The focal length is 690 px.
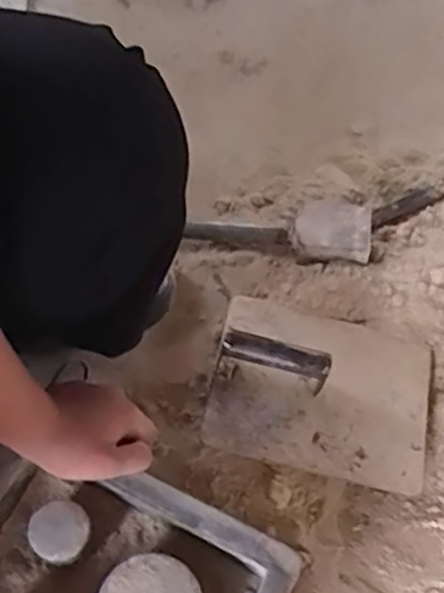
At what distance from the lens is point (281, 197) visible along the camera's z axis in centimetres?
79.0

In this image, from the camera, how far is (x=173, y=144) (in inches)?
15.21

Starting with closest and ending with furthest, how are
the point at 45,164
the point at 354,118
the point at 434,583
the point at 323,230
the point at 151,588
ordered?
the point at 45,164
the point at 151,588
the point at 434,583
the point at 323,230
the point at 354,118

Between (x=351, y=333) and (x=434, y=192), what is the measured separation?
201mm

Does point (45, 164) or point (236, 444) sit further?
point (236, 444)

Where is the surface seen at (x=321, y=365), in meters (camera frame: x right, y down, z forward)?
(0.088, 0.062, 0.604)

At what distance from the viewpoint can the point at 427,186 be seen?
775 millimetres

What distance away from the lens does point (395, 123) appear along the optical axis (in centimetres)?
87.0

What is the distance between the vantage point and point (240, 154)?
2.725 ft

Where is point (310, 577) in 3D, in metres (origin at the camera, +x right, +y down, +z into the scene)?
(0.076, 0.241, 0.572)

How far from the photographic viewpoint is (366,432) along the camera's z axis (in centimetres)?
63.3

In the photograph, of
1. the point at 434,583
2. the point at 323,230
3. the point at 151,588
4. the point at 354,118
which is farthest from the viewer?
the point at 354,118

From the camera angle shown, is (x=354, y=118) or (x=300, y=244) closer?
(x=300, y=244)

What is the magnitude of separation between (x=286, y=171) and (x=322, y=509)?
1.297 feet

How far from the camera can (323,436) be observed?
0.624m

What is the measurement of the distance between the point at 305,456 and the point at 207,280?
21.9 centimetres

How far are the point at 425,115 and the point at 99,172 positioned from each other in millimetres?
632

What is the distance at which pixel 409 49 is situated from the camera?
924mm

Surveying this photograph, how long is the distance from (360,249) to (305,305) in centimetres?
7.8

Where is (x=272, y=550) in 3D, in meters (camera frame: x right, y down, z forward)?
(0.037, 0.185, 0.487)

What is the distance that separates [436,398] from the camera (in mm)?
666

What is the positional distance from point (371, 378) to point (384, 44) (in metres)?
0.501

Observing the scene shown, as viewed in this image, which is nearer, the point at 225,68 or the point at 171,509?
the point at 171,509
